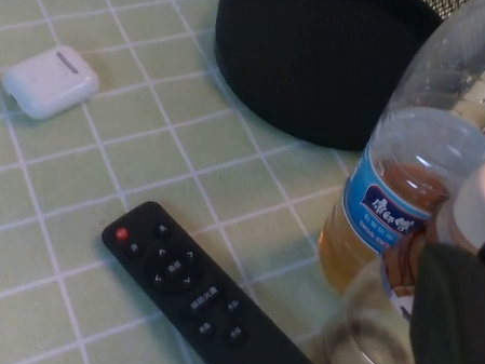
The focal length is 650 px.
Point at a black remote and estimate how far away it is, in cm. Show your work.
Position in the image: (250, 354)
Edge pixels: (189, 343), (243, 290)
Span in the image = sqrt((243 - 189)^2 + (343 - 290)^2) = 76 px
Physical span: about 3.9 cm
Depth = focal length * physical span / span in the image = 650 * 3.9 / 76 = 33.4 cm
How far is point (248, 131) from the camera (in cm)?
43.4
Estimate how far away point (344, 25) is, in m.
0.499
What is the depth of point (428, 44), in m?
0.258
